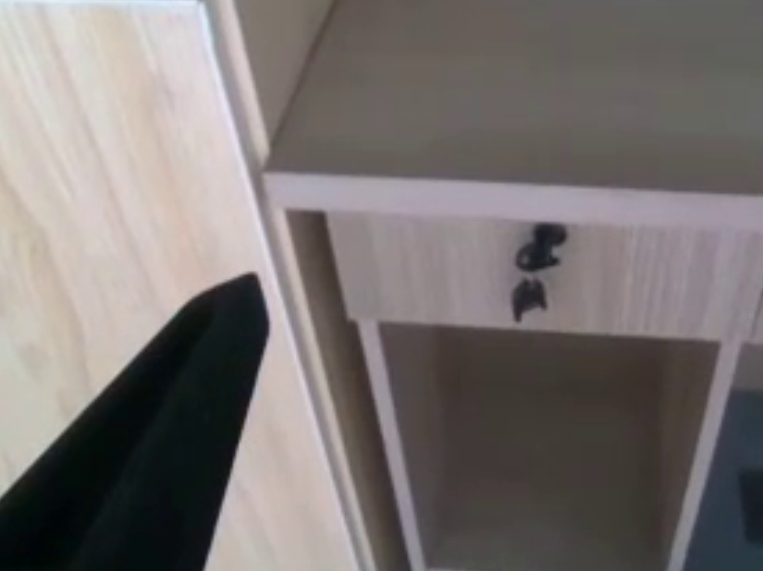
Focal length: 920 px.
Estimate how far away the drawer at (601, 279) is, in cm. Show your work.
Real size: about 28.6 cm
Endpoints: (340, 267), (761, 287)
Size in the image = sqrt((761 - 340)^2 + (287 - 267)^2) = 421 px
Distance from the camera = focal length * real size / size in the image = 920 * 28.6 / 421 = 62.5 cm
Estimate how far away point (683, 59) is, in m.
0.636
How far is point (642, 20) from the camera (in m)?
0.666
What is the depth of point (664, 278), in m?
0.615
